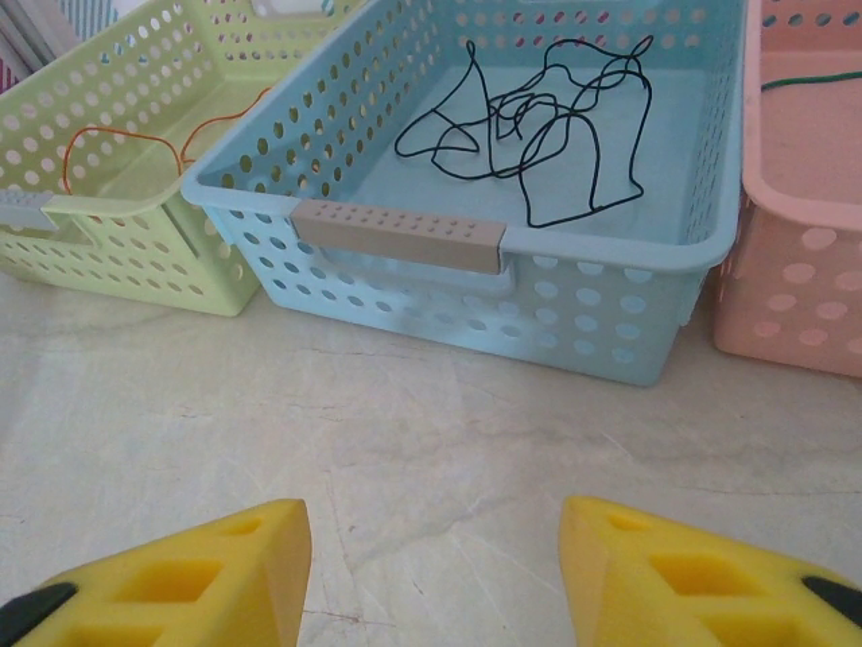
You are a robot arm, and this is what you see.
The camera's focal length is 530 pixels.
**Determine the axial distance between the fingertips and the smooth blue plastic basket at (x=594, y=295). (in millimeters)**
94 millimeters

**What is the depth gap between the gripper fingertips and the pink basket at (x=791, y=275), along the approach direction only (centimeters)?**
9.0 centimeters

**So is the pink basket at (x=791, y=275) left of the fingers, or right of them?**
right

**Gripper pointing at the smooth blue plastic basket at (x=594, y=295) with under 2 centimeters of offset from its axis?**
no

